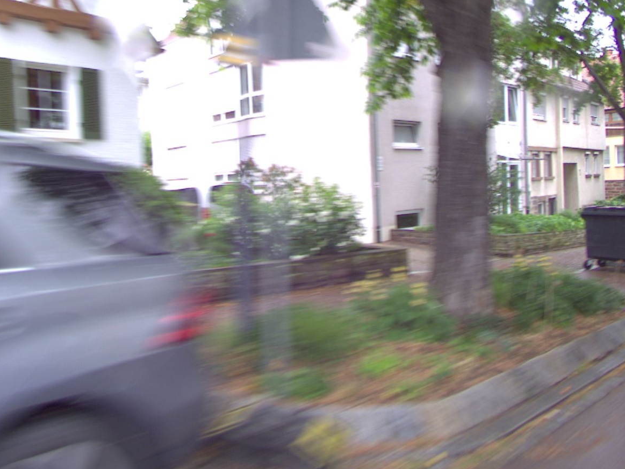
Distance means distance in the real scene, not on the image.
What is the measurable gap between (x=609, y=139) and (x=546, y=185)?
16080 mm

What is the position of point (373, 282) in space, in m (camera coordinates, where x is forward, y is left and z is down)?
(9.51, -1.03, 0.78)

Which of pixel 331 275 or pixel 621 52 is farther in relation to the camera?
pixel 621 52

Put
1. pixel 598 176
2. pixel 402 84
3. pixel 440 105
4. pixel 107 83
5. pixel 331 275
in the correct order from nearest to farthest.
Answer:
pixel 440 105 < pixel 331 275 < pixel 107 83 < pixel 402 84 < pixel 598 176

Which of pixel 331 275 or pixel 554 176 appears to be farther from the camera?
pixel 554 176

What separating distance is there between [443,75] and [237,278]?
3.91 meters

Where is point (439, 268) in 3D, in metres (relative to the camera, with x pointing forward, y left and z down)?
(5.83, -1.32, 0.34)

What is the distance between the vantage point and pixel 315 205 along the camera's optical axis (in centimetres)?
1080

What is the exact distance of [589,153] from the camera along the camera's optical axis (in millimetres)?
30323

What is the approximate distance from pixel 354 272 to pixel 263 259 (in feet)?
5.92

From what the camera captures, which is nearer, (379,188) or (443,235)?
(443,235)

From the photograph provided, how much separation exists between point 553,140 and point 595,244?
15.0 meters

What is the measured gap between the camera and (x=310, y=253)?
898 cm

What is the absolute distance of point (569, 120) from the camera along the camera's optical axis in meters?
27.2

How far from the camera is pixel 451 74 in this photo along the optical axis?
545 centimetres

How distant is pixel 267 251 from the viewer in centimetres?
1016

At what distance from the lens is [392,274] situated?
10391 millimetres

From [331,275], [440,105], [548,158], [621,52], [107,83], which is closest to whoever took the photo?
[440,105]

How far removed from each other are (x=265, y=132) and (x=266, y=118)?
0.52 metres

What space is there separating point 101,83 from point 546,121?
20987 millimetres

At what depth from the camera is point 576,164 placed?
29238mm

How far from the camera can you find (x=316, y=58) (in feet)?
9.24

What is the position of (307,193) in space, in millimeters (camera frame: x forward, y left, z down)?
(12167, 131, -905)
